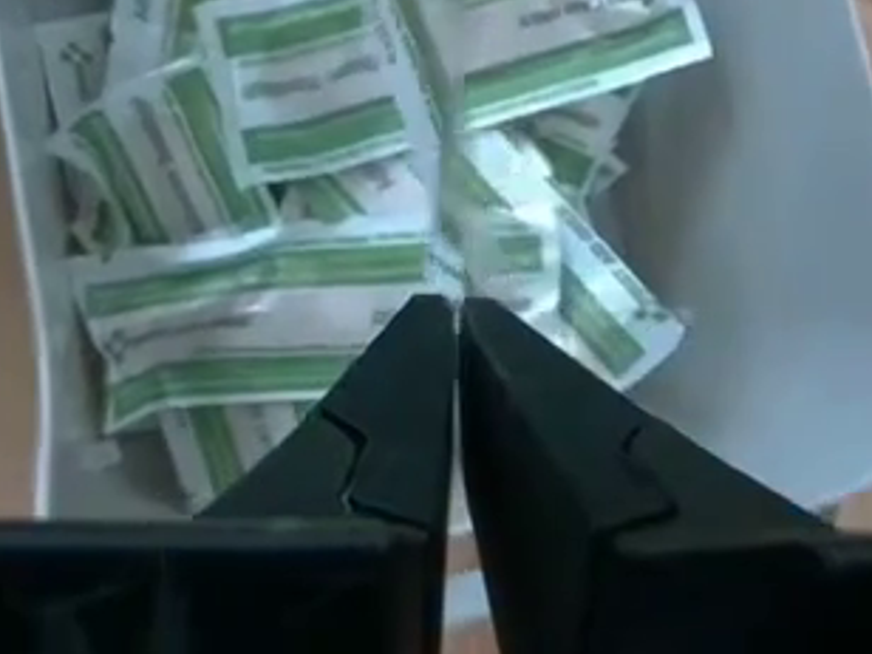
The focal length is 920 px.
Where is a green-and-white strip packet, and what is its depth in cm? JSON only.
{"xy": [142, 140], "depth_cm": 16.3}
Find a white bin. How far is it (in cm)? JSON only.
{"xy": [760, 199], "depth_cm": 17.1}
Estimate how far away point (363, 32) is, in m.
0.167
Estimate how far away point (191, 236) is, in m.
0.165
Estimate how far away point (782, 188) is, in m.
0.166
